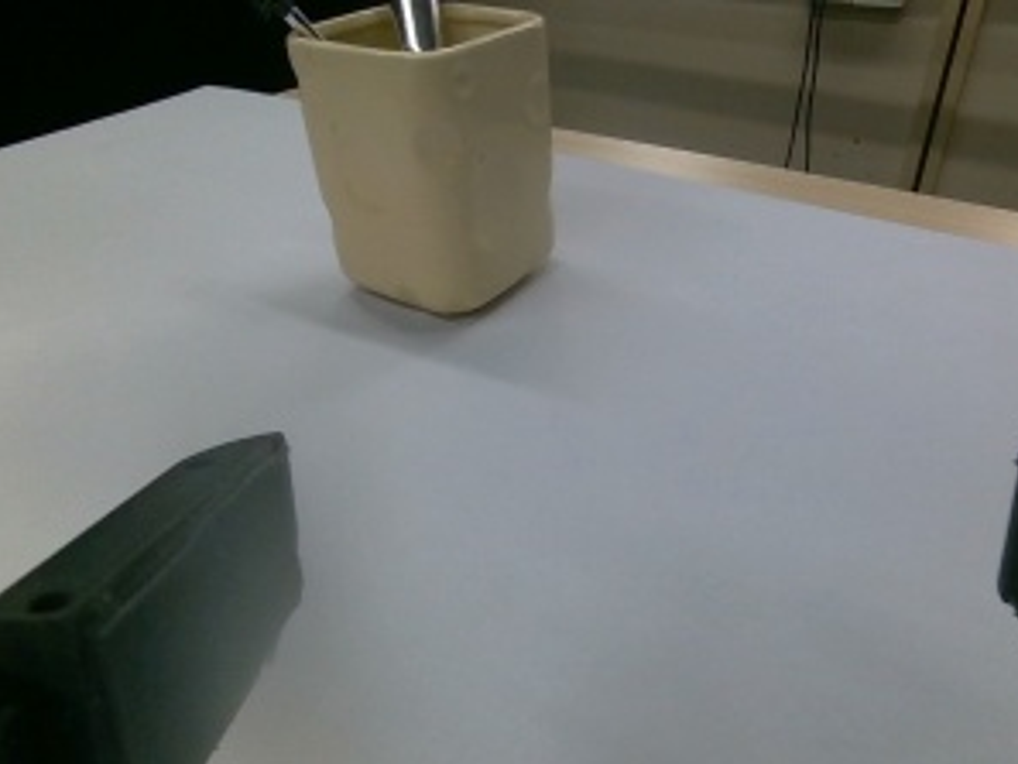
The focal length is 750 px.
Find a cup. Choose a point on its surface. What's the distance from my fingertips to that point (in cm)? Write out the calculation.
Where the fingertips would meet: at (640, 452), depth ≈ 11.2 cm
Cup: at (433, 155), depth ≈ 27.2 cm
Forward = object depth - fingertip depth = 27.2 - 11.2 = 16.0 cm
Right of the fingertips ≈ -6.3 cm
Down from the fingertips ≈ -9.9 cm
Distance = sqrt(forward^2 + right^2 + down^2) = sqrt(16.0^2 + (-6.3)^2 + (-9.9)^2) = 19.8 cm
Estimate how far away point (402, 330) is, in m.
0.318
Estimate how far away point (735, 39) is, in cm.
139.8
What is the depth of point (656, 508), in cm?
23.2
